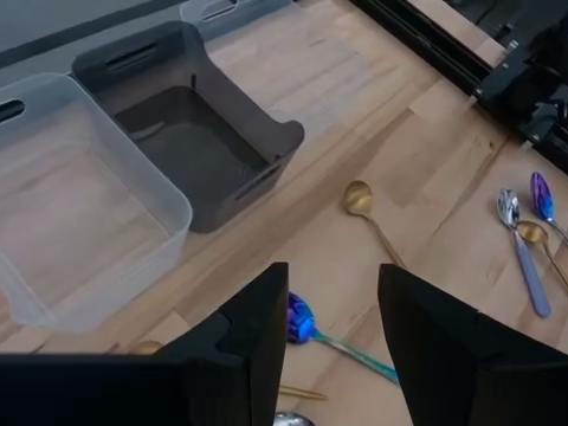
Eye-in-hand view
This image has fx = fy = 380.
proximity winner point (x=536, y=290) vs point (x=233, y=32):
point (x=536, y=290)
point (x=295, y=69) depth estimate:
53 centimeters
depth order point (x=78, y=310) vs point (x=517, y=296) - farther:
point (x=517, y=296)
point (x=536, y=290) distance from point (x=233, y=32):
52 centimeters
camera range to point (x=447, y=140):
54 centimeters
